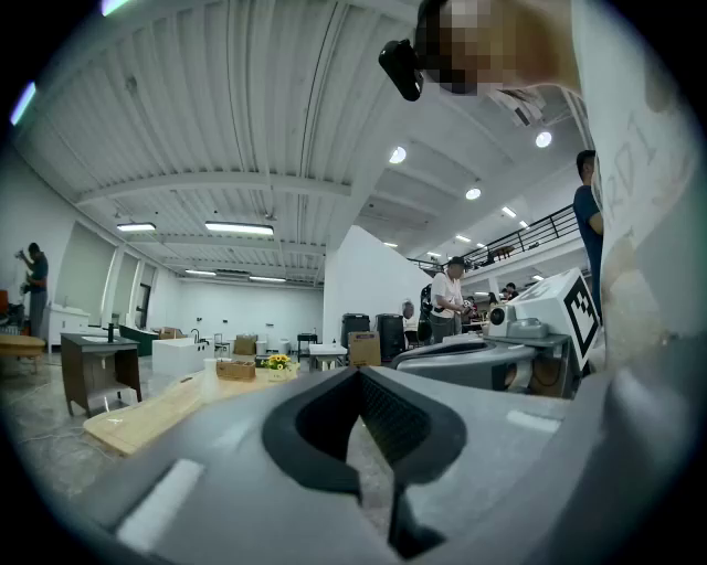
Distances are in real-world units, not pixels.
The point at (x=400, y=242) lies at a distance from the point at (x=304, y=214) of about 6.96 m.
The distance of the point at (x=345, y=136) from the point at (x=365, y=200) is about 0.81 m.
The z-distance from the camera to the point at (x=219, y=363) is 0.86 m.
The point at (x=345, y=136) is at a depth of 1.37 m.
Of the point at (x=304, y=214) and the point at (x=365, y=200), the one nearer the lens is the point at (x=365, y=200).
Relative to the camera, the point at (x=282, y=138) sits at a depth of 1.32 m.
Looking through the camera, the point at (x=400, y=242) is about 8.70 m away.
